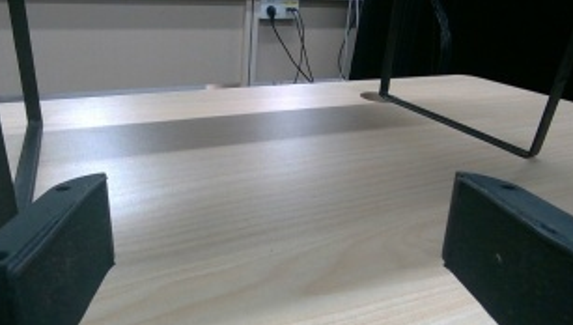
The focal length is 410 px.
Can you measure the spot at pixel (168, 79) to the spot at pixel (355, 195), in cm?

119.7 cm

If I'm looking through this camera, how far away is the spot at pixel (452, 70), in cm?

113.6 cm

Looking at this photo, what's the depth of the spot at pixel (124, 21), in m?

1.181 m

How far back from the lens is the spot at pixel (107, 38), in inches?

46.3 in

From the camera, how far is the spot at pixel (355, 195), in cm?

23.8 cm

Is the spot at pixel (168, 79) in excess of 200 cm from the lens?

nope

